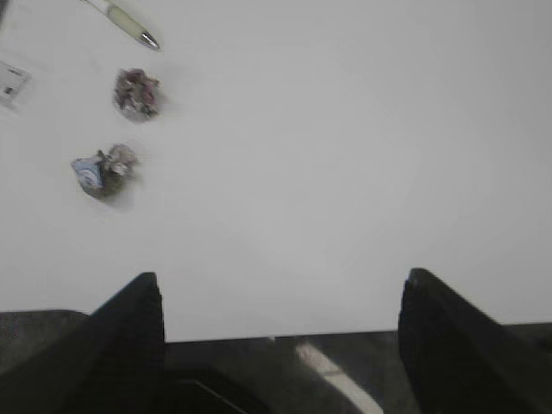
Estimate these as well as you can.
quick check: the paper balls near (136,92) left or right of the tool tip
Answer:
left
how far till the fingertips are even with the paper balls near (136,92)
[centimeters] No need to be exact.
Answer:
22
